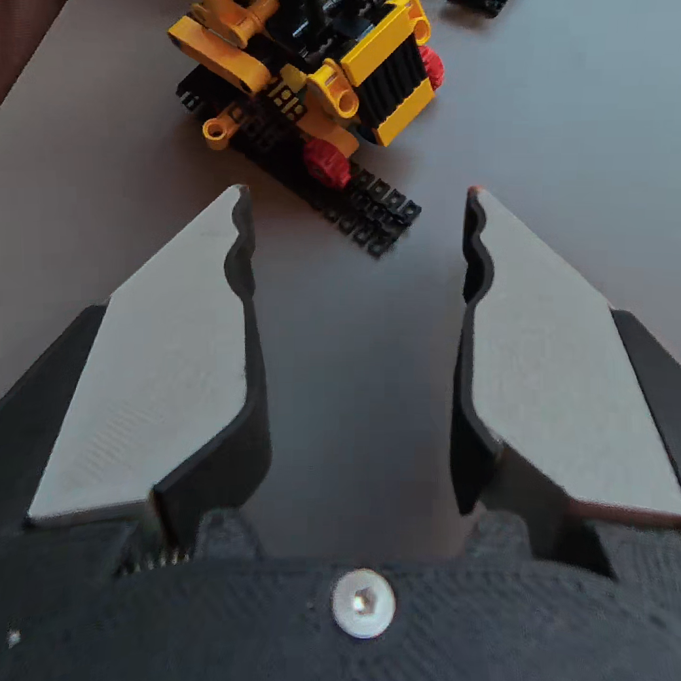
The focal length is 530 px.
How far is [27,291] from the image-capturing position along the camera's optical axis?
18.8 cm

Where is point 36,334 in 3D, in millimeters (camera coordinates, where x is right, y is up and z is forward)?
(-101, 5, 184)

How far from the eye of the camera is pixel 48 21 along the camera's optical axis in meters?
0.257

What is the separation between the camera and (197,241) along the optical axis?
108mm

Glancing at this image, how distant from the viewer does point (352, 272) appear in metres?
0.167

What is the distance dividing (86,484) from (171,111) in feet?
0.539

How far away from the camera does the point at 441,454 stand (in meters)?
0.153

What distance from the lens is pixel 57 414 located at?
77 mm

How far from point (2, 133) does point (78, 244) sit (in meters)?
0.067

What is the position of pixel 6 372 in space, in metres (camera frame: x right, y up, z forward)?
(-0.109, -0.008, 0.184)

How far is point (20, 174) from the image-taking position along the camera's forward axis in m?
0.199

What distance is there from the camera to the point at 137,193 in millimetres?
188

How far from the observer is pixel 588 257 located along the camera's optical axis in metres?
0.153

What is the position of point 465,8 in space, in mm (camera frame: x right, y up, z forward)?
(47, 125, 175)
